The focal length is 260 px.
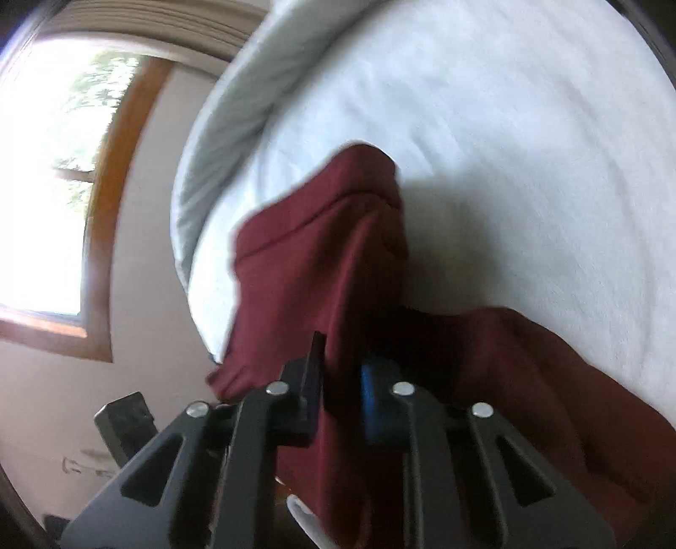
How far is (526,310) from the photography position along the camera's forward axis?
0.327 ft

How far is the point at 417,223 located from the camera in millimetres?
150

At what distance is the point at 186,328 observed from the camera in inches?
42.20

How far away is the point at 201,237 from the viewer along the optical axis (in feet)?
1.47

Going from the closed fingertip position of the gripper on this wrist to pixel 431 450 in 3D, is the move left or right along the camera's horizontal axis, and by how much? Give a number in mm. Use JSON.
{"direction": "right", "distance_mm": 21}

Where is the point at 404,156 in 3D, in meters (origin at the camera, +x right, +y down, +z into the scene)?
(0.042, -0.082, 0.156)

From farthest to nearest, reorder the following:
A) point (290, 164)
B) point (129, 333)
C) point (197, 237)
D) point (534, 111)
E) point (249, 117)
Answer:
point (129, 333) > point (197, 237) > point (249, 117) > point (290, 164) > point (534, 111)

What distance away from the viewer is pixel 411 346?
12.8 centimetres

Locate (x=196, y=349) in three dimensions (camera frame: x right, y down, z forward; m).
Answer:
(-0.735, 0.360, 1.135)

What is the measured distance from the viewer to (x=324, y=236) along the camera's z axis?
113 mm

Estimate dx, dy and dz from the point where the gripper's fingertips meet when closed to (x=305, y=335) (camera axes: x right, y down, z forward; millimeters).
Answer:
(-19, -9, -6)

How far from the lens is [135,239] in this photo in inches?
31.78

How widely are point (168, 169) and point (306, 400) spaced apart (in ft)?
3.58

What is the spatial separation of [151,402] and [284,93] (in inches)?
61.14

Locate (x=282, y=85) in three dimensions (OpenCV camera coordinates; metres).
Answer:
(-0.093, -0.306, 0.318)

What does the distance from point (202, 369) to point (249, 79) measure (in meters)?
1.34

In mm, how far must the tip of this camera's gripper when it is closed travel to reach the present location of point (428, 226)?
85

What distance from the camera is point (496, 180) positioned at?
0.11 metres

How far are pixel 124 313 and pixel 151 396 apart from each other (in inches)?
20.75

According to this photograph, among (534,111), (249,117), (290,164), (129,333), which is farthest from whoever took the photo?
(129,333)

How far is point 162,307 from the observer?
972mm

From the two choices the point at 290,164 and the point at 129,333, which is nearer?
the point at 290,164

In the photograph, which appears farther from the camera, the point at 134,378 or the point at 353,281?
the point at 134,378

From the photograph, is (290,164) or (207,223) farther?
(207,223)

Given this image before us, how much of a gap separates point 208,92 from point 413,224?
1066 mm

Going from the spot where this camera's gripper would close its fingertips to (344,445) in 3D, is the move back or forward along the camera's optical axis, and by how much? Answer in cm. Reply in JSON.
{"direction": "back", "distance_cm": 3.7}

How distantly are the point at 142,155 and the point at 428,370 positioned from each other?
1122 mm
